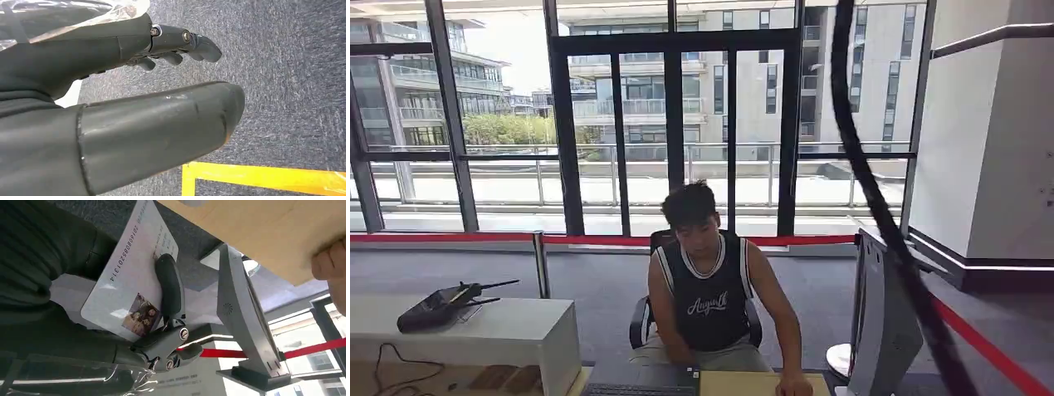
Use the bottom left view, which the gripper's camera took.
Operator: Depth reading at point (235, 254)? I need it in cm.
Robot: Point (235, 254) sits about 143.9 centimetres away.
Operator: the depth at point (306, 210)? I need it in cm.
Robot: It's about 25.5 centimetres away.
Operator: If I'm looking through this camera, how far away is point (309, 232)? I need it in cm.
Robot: I'd say 29.8 centimetres.
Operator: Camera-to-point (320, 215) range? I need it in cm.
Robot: It's about 26.9 centimetres away.
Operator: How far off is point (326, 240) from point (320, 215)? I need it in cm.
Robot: Straight line: 7.9 centimetres.
